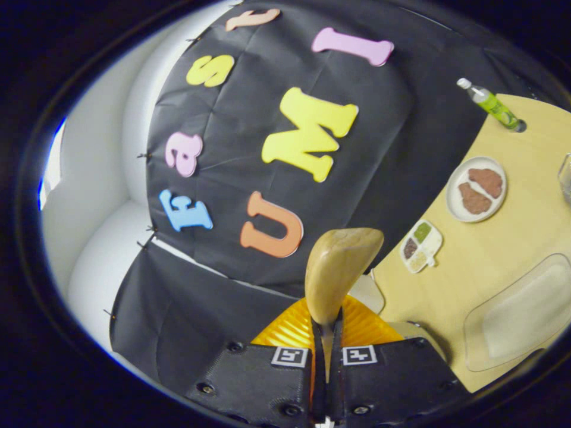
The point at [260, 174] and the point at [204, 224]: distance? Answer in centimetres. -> ~40.0 cm
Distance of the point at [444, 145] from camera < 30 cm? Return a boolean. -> false
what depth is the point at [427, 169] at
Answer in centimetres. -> ~53.7 cm
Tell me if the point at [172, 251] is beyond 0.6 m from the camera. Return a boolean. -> true
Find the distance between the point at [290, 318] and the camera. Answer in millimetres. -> ~96 mm
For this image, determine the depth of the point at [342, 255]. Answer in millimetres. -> ~80 mm
